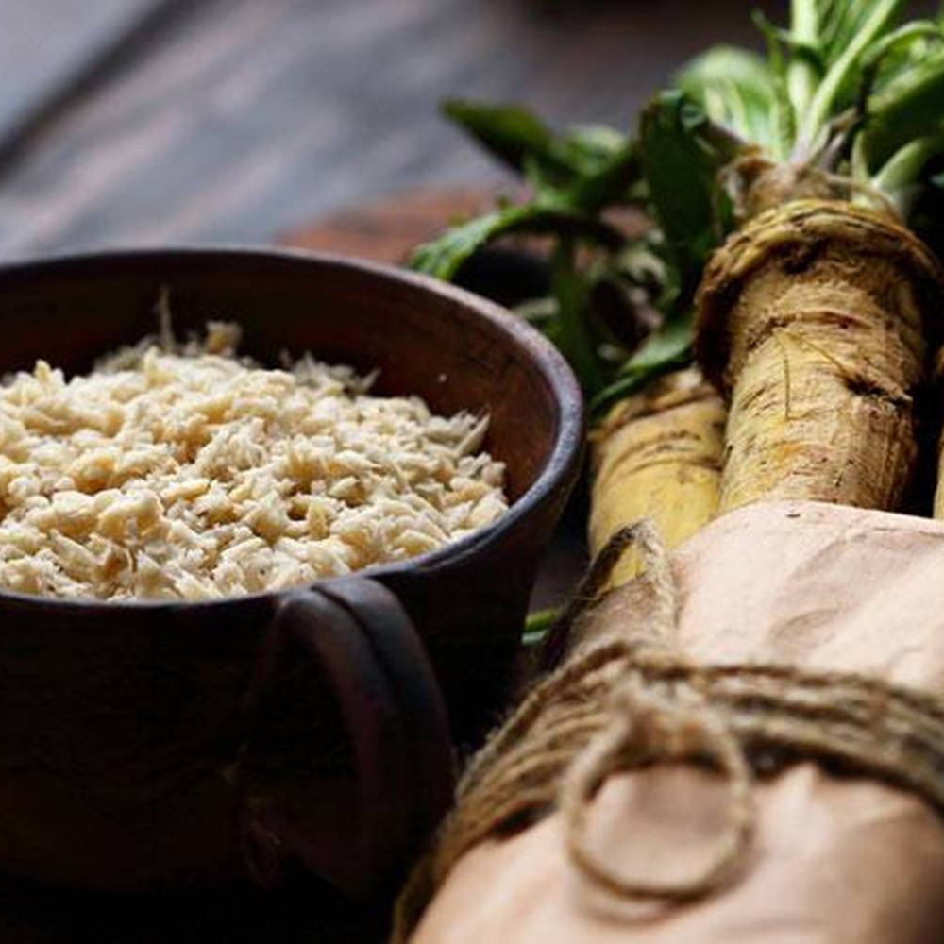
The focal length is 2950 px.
What is the Euclidean distance between the bowl handle @ x=346, y=757 and the horseradish root @ x=818, y=353?
approx. 11.9 centimetres

Depth reading at the spot at pixel x=636, y=668?
approx. 41.8 centimetres

distance camera the horseradish root @ x=818, y=353
approx. 51.4 centimetres

The bowl handle @ x=346, y=757 — depth?
approx. 45.1 centimetres

What's the camera's distance to the spot at pixel x=29, y=526?
approx. 46.8 centimetres

What is the distance between the camera and the spot at pixel x=128, y=725?
approx. 44.2 centimetres

How far back from the lens is the spot at pixel x=864, y=460?
approx. 49.3 centimetres

